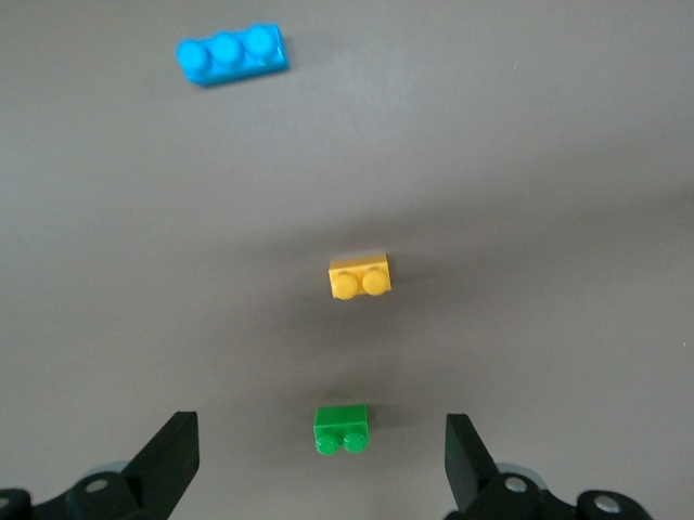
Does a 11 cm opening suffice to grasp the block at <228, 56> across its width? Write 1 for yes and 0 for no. 1
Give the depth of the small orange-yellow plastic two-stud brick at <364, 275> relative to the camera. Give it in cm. 43.0 cm
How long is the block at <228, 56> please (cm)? 9.4 cm
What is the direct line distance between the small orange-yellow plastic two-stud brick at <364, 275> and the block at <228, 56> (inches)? 9.5 in
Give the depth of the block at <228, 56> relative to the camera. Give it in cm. 37.7 cm
